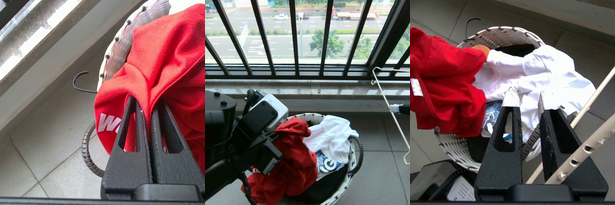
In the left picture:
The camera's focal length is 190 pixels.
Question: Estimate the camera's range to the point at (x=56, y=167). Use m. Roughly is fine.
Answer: ~0.79 metres

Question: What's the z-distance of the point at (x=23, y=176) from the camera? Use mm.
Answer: ~837 millimetres

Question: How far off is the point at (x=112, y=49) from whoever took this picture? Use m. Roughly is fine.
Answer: ~0.38 metres

